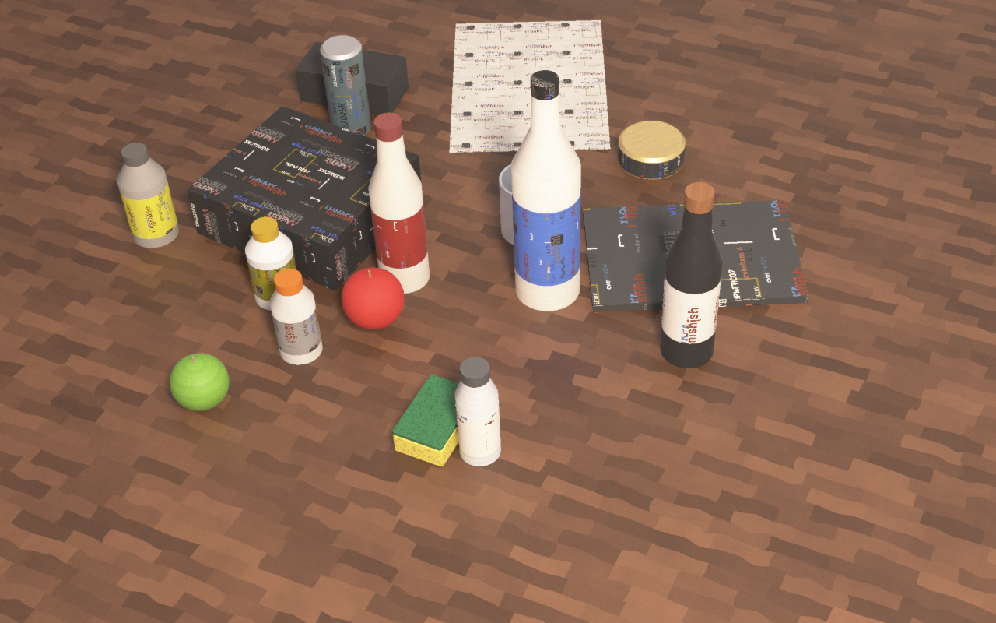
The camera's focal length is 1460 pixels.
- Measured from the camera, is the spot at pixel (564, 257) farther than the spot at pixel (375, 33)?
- no
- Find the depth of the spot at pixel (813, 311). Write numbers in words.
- one hundred sixty-eight centimetres
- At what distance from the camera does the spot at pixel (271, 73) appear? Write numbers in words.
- two hundred four centimetres
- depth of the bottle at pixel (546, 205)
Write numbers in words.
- one hundred fifty-eight centimetres
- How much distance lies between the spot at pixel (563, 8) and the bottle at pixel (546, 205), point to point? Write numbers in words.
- sixty-five centimetres
